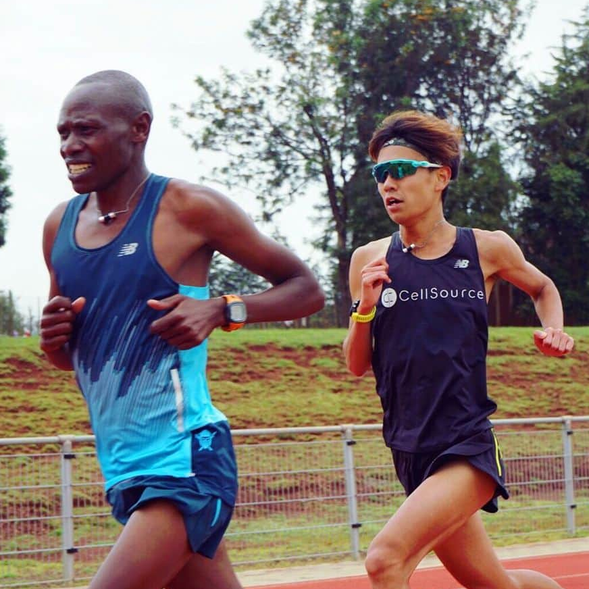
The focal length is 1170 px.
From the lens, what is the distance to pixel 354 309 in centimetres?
454

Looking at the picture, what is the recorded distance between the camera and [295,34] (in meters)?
27.0

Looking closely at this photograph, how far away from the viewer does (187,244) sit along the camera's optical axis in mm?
3551

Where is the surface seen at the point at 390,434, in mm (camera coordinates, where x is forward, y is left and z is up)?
(4539, -372, -546)

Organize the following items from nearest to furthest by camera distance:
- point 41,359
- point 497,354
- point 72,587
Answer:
point 72,587, point 41,359, point 497,354

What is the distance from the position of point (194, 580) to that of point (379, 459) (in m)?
8.48

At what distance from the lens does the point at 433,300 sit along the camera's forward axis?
14.8 ft

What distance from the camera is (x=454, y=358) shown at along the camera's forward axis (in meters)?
4.42

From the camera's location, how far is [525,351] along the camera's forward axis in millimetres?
24541

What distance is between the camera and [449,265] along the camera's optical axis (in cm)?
464

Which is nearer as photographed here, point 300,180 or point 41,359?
point 41,359

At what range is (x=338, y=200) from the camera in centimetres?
2669

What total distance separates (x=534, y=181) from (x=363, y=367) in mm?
27562

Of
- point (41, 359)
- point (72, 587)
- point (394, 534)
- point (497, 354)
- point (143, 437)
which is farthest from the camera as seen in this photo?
point (497, 354)

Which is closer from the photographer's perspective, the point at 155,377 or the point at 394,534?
the point at 155,377

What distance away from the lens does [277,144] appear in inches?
1060

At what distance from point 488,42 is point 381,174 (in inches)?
944

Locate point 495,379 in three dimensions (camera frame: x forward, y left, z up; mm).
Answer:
(22746, -3927, -1657)

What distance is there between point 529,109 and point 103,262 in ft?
93.7

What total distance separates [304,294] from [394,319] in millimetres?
954

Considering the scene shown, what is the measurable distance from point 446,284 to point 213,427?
4.81ft

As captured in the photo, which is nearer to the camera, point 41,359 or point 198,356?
point 198,356

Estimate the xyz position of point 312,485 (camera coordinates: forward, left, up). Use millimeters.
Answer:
(11086, -170, -1813)
